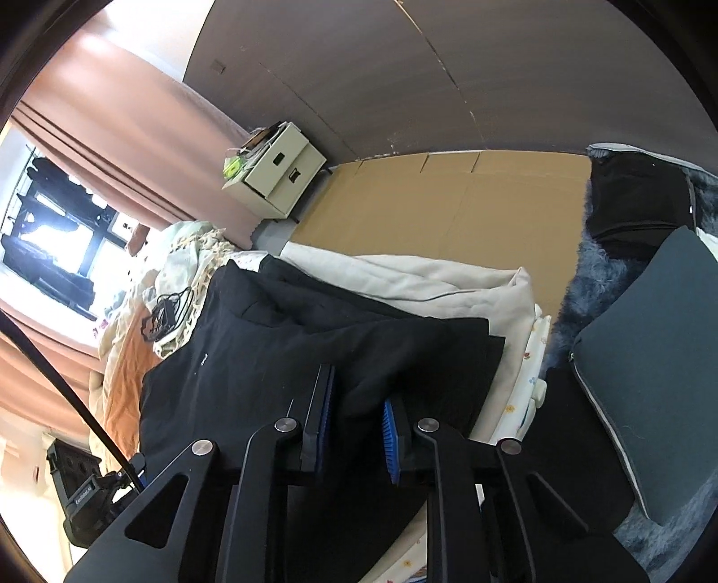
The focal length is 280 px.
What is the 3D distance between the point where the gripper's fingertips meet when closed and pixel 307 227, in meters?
1.441

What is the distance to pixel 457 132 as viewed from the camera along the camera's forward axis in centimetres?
96.9

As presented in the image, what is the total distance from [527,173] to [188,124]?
72.93 inches

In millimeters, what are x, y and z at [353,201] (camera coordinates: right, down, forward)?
(-7, -502, 1327)

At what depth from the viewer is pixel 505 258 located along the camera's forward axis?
741mm

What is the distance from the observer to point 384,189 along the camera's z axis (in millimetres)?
1223

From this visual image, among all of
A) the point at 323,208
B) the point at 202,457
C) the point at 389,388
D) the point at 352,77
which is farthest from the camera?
the point at 323,208

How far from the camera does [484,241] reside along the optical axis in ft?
2.655

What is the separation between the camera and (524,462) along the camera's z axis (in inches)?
2.18

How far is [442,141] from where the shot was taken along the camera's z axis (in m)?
1.063

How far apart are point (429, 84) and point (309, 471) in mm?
1198

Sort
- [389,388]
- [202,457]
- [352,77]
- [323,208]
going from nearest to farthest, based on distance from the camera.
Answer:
[202,457]
[389,388]
[352,77]
[323,208]

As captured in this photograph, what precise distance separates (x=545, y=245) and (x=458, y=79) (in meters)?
0.669

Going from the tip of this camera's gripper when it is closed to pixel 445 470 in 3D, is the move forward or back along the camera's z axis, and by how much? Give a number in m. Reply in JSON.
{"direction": "back", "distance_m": 0.073}

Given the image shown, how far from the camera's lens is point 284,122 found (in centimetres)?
136.4

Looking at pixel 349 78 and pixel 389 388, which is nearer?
pixel 389 388

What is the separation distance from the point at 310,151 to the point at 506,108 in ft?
3.517

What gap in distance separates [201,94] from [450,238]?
71.78 inches

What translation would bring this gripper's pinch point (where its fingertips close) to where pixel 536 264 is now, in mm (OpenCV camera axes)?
(511, -145, 538)

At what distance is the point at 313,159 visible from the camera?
56.95 inches

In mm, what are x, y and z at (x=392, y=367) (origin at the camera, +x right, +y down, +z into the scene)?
(15, 25, 107)

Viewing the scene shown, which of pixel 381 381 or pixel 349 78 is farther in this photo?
pixel 349 78

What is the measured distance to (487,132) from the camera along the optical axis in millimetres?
889

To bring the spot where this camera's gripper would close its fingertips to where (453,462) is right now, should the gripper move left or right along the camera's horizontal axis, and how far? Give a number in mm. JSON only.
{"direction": "right", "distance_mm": 24}

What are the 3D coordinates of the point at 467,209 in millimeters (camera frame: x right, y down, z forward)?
(398, -331, 899)

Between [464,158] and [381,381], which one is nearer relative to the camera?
[381,381]

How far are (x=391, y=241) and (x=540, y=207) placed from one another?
571mm
